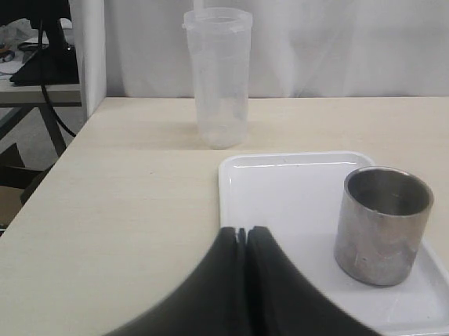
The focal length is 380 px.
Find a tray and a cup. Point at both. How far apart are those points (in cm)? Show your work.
Tray: at (282, 196), depth ≈ 44.7 cm
Cup: at (384, 225), depth ≈ 31.3 cm
Difference in the image plane ≈ 7.2 cm
Depth difference = 44.7 − 31.3 = 13.4 cm
Distance = √(difference in the image plane² + depth difference²) = √(7.2² + 13.4²) = 15.2 cm
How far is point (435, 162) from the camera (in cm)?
50.9
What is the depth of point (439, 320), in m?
0.31
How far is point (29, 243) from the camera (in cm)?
38.4
